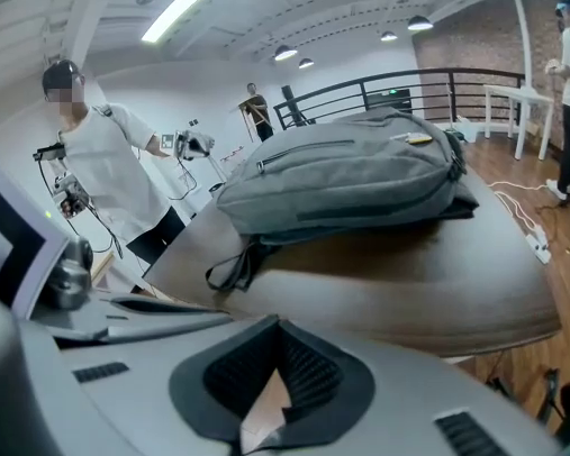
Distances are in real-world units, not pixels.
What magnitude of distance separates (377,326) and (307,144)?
0.941 ft

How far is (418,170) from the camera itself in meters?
0.18

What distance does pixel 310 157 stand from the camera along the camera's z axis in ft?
0.82

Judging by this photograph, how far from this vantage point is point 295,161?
263 millimetres

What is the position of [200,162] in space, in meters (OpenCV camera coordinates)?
(-1.462, -1.155, 2.668)

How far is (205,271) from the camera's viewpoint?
336 mm

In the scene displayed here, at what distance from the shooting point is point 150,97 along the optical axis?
72.64 inches

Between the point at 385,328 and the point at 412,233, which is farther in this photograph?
the point at 412,233

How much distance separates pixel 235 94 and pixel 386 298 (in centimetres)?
457.0

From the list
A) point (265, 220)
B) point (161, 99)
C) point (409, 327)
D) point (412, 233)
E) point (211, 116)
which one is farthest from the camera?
point (211, 116)

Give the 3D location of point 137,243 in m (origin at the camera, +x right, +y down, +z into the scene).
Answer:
(-0.895, 0.091, 0.832)

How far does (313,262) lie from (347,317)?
9.7 cm

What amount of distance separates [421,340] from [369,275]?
0.10m

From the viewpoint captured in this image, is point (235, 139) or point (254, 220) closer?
point (254, 220)

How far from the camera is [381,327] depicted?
0.16 metres

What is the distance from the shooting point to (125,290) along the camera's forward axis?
5.384ft

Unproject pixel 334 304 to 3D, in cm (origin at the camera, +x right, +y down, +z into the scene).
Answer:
(6.2, 9.5, 19.6)

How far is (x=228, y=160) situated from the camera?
3159 mm

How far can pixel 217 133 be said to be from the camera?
298.3 cm

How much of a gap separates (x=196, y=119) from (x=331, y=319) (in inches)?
142.13

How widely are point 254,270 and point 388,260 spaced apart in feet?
0.69

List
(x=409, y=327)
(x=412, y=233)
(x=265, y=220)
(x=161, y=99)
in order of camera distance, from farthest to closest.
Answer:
(x=161, y=99), (x=265, y=220), (x=412, y=233), (x=409, y=327)
